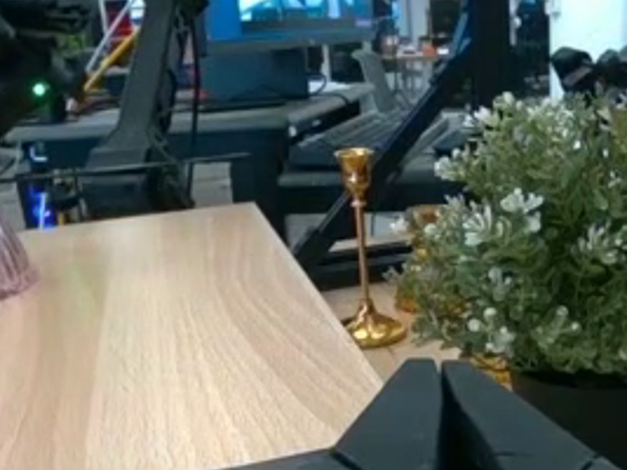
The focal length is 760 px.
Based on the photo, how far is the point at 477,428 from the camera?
0.265ft

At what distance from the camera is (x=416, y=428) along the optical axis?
8.0 cm

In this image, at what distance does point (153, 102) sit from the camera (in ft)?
2.395

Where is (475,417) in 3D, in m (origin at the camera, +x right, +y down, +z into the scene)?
(0.018, 0.020, 0.083)

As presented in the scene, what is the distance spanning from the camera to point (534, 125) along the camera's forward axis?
0.317 metres

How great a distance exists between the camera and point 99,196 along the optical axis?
72.6 cm

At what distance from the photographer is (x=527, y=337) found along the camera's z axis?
1.052 ft

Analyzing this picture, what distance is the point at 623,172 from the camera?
30.7 centimetres

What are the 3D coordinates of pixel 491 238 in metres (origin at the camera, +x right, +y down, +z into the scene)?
(0.075, 0.002, 0.316)

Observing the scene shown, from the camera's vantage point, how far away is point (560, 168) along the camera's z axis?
30.9 centimetres

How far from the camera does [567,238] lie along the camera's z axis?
0.312 metres
